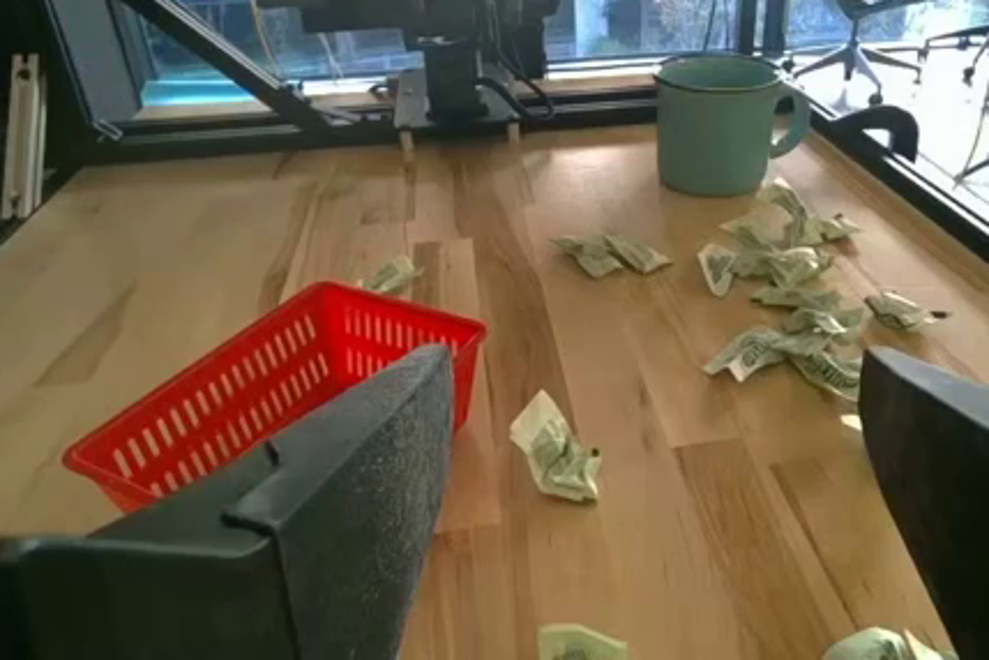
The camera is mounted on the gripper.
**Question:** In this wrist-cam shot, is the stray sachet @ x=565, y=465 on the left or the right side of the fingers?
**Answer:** left

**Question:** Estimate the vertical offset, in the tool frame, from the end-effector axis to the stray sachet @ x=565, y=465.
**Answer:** 17.8 centimetres down.

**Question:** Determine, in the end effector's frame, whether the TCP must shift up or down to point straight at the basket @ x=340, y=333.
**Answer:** Down.

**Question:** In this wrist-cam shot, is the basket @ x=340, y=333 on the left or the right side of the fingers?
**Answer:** left

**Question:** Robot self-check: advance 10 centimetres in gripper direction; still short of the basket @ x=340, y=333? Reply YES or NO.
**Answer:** YES.

